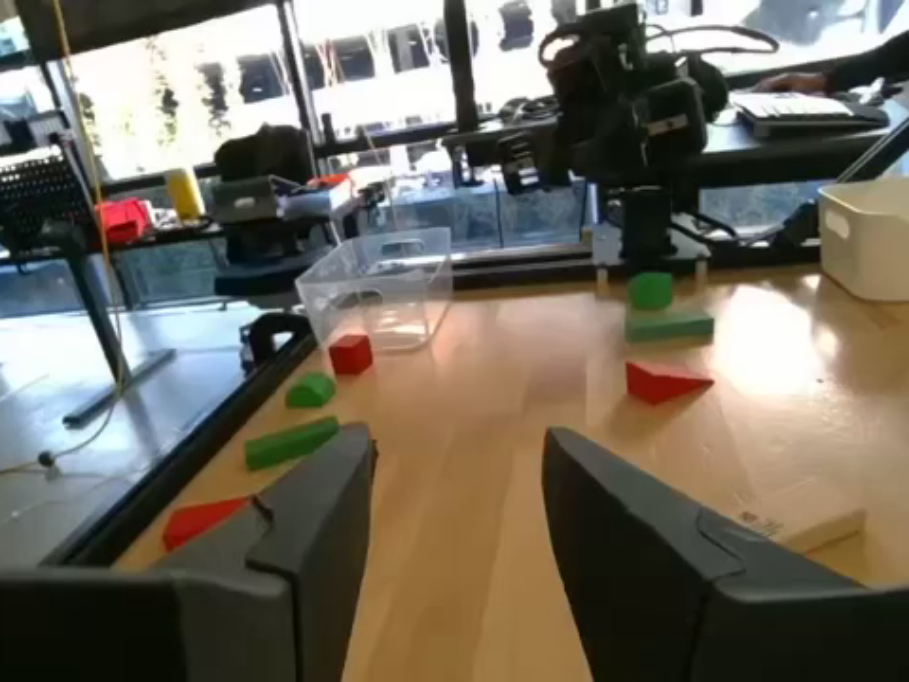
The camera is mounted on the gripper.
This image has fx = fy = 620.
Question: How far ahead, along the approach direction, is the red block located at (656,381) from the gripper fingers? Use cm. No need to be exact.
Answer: 33

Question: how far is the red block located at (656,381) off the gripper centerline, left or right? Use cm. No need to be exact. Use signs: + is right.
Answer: 18

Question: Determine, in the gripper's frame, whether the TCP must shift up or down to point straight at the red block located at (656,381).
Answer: down

